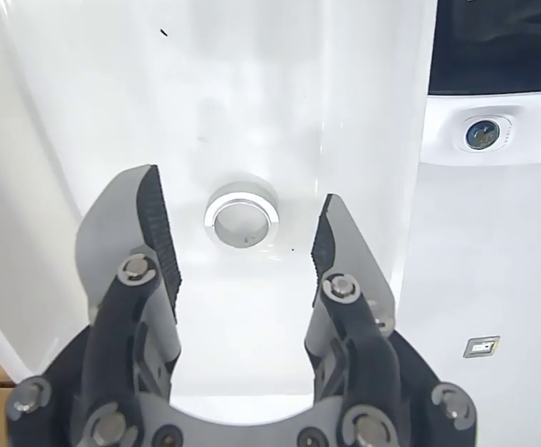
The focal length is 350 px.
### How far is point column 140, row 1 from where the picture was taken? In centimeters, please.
16.1 centimeters

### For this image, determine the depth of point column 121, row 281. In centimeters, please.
8.5 centimeters

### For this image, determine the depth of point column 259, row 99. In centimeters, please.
19.3 centimeters

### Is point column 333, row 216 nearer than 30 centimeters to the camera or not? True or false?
True

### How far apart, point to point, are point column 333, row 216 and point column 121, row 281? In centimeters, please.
7.2 centimeters

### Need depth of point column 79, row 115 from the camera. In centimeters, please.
19.3 centimeters

